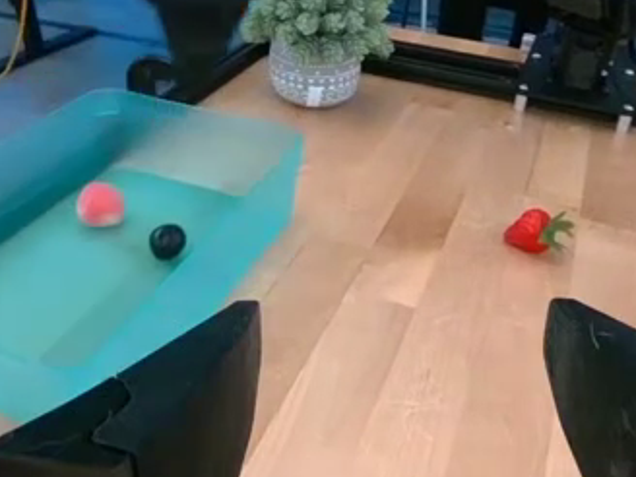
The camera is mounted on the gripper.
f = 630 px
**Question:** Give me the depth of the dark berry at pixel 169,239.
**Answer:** Close to 43.3 centimetres.

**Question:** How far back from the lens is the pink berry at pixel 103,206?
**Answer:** Roughly 46.0 centimetres from the viewpoint.

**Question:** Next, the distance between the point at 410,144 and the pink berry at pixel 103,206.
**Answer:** I get 28.4 centimetres.

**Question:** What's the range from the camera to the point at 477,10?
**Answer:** I'd say 102.8 centimetres.

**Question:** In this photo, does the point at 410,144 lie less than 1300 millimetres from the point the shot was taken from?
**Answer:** yep

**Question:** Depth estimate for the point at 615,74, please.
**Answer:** It's about 68.0 centimetres away.

